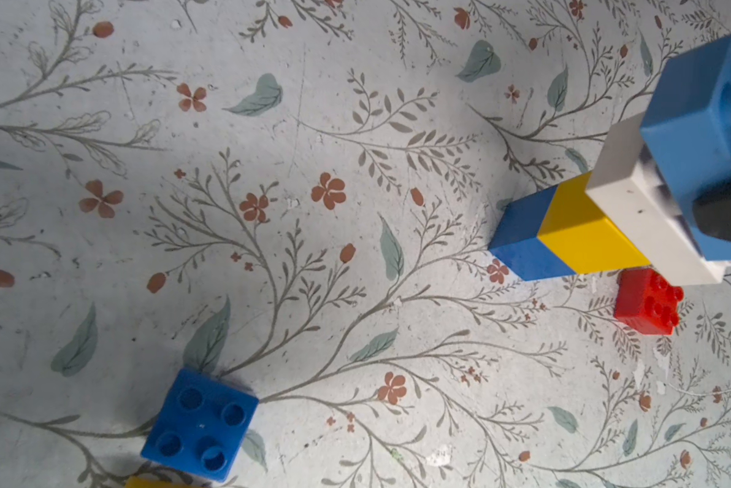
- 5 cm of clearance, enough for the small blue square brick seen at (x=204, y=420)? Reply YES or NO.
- YES
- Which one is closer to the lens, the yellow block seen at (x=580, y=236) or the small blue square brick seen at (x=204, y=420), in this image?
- The small blue square brick
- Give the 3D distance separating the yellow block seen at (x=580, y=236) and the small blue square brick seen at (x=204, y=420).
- About 170 mm
